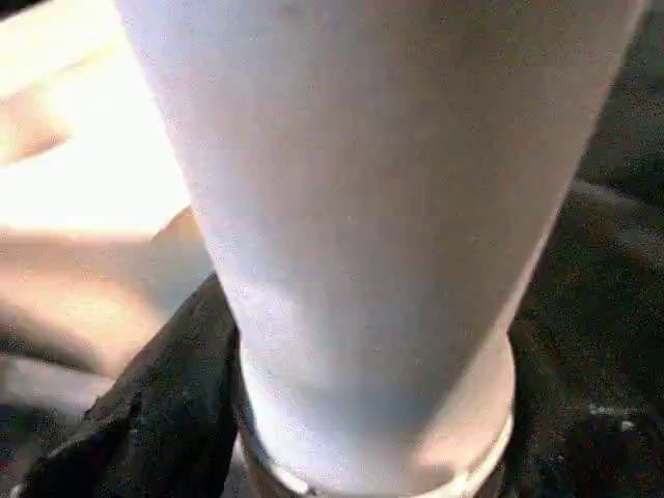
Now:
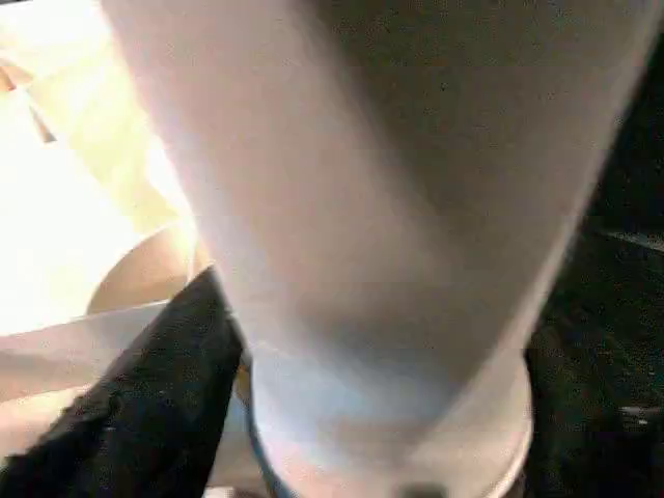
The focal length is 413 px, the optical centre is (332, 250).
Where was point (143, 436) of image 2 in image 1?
on the gripper
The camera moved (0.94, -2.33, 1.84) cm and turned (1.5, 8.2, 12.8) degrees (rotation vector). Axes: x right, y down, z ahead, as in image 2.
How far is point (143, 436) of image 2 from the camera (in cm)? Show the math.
Same point in image 1: it moves with the camera, so can't triangulate
Depth by eye ≈ 5.8 cm
